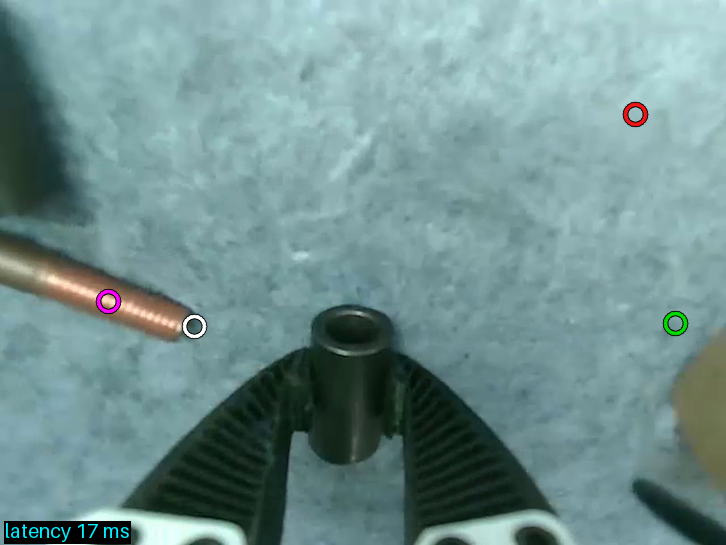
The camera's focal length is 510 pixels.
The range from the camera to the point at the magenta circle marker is 11.6 centimetres.
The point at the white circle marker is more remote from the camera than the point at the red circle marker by 3.0 centimetres.
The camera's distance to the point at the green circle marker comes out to 12.4 centimetres.
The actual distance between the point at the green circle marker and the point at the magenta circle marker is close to 13.3 centimetres.
